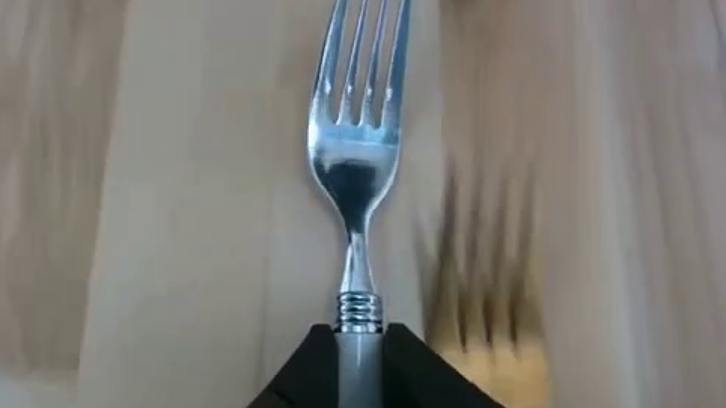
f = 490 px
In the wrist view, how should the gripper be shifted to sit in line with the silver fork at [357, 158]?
0.3 centimetres right, 3.6 centimetres up
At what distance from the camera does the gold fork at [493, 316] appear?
12.0 centimetres
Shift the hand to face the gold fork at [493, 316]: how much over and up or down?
3.6 centimetres right, 0.1 centimetres up
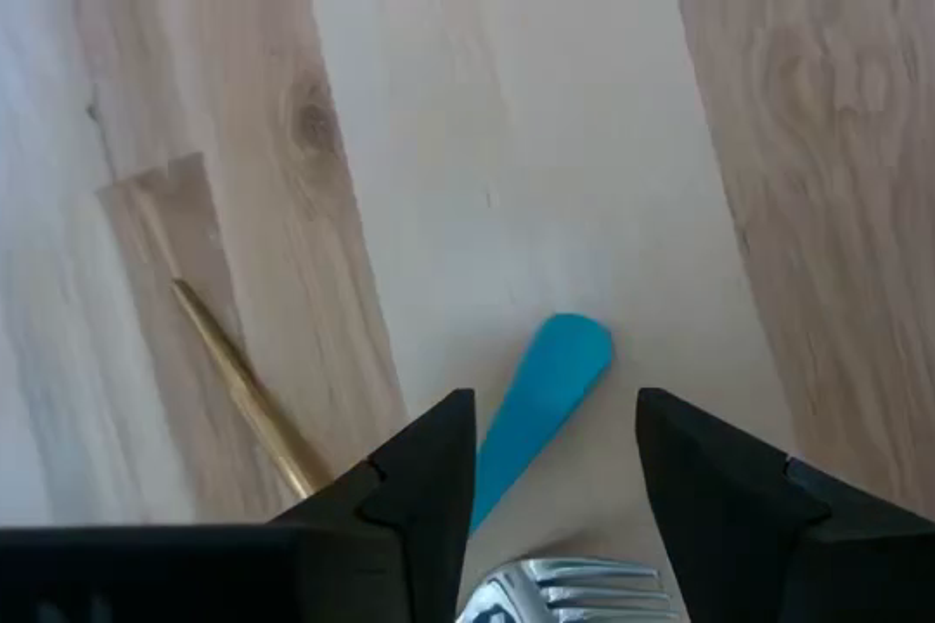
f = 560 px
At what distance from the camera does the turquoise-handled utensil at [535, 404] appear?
12.4 centimetres
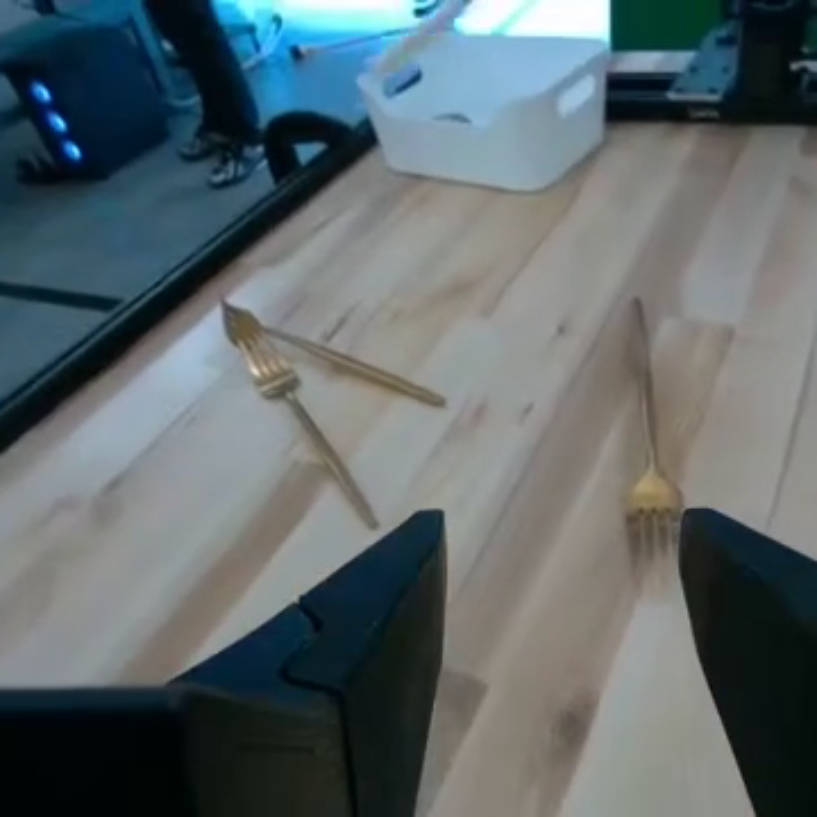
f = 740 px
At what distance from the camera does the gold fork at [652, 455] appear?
37.7 centimetres
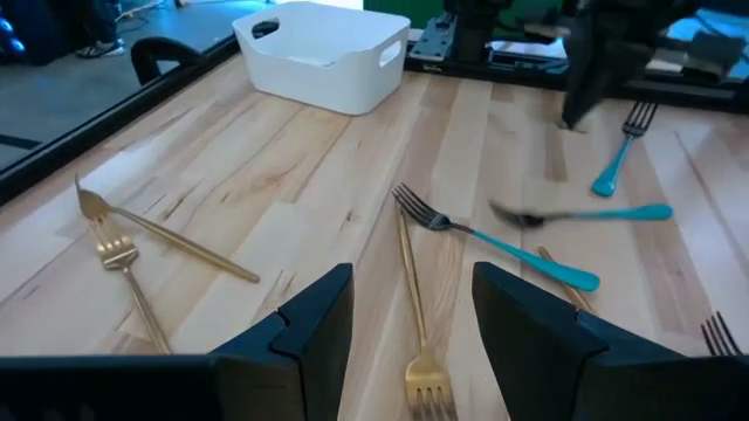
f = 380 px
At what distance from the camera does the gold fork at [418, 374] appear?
23.3 centimetres
